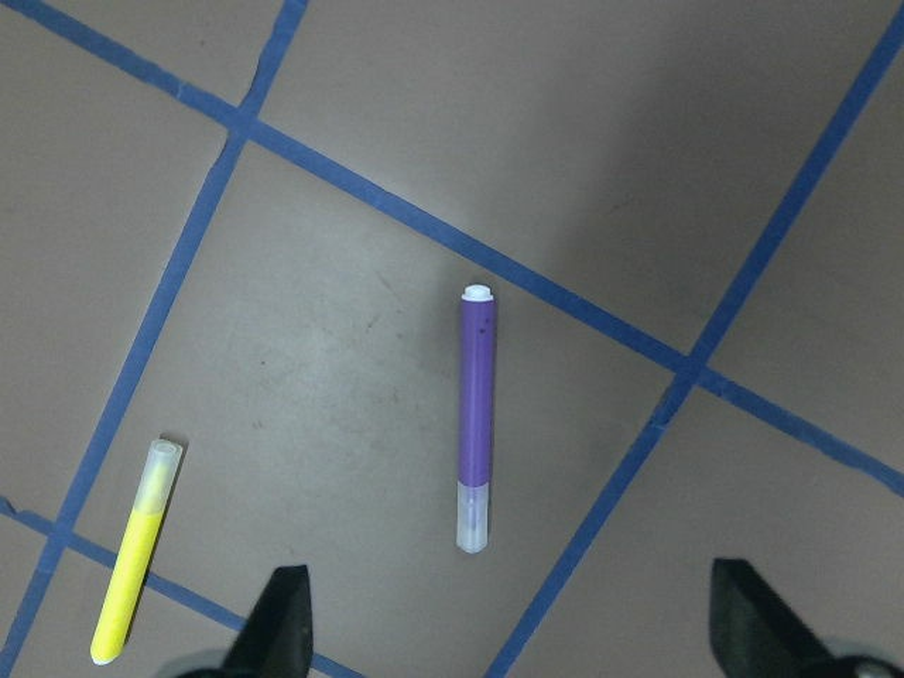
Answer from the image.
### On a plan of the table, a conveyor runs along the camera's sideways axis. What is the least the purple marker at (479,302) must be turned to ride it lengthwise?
~89°.

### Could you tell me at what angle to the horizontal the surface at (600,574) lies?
~0°.

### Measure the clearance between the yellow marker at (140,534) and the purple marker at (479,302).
~141 mm.

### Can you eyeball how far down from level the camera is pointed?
~78°.

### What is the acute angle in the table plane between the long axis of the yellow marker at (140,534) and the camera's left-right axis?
~69°.

